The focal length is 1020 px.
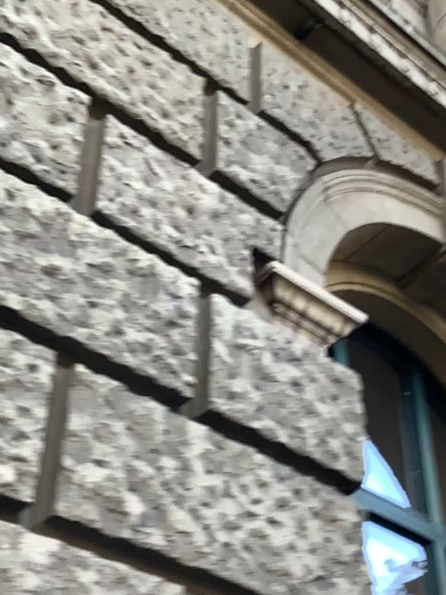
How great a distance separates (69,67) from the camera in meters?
3.32

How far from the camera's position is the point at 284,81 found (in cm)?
432

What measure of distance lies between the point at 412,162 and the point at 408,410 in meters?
1.15

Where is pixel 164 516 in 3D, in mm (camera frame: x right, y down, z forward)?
(-147, 548, 2540)

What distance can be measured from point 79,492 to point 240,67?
7.33ft

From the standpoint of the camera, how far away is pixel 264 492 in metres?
2.86

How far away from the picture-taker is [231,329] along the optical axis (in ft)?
10.3

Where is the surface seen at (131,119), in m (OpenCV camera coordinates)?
(-0.30, -0.57, 3.39)

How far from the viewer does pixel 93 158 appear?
123 inches

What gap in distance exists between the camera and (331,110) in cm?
448

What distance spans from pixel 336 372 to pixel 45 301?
1.16 metres

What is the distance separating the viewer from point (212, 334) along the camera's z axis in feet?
10.1

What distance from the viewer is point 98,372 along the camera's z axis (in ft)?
8.79

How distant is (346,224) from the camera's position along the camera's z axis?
426 centimetres

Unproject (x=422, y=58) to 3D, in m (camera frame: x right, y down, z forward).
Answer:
(0.98, -1.17, 5.08)
